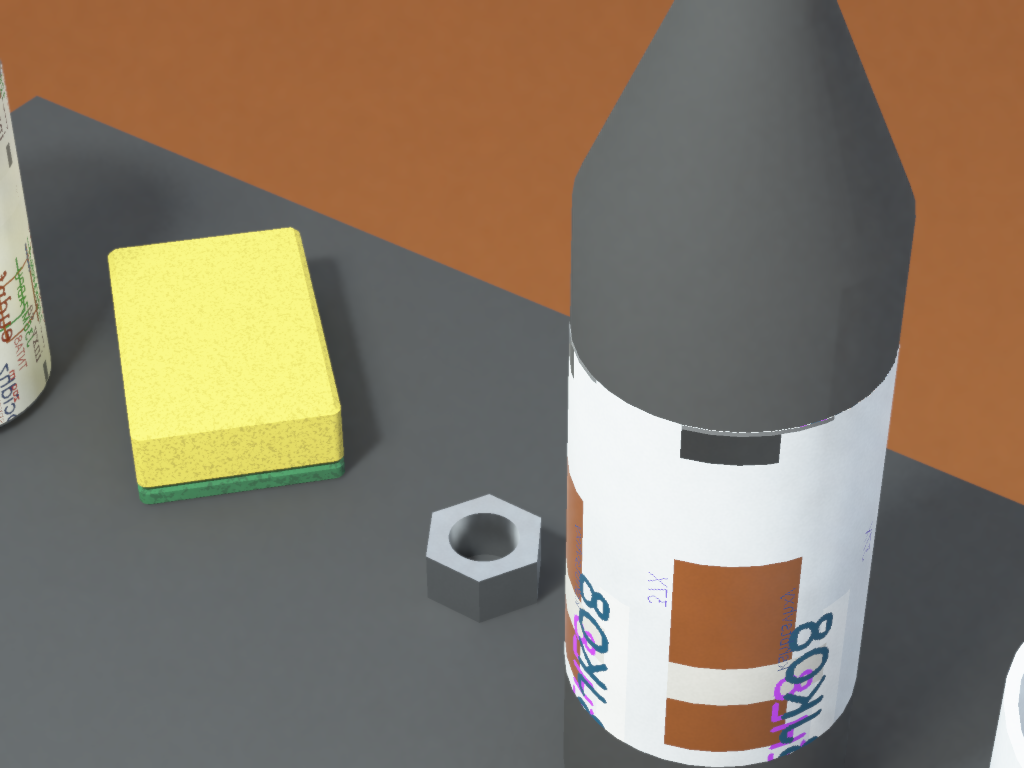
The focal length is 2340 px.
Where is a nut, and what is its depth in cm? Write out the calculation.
Pixel: (488, 579)
Opposite edges: (426, 558), (540, 558)
Span in the image = 540 − 426 = 114 px
Actual span ≈ 3.3 cm
Distance from the camera = focal length × actual span ÷ span in the image = 2340 × 3.3 ÷ 114 = 67.7 cm
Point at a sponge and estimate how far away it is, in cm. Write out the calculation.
Pixel: (224, 366)
Opposite edges: (123, 377), (327, 352)
Span in the image = √((327 − 123)² + (377 − 352)²) = 206 px
Actual span ≈ 6.3 cm
Distance from the camera = focal length × actual span ÷ span in the image = 2340 × 6.3 ÷ 206 = 71.6 cm
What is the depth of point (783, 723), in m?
0.577
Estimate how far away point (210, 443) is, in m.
0.706
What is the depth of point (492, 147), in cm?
241.9
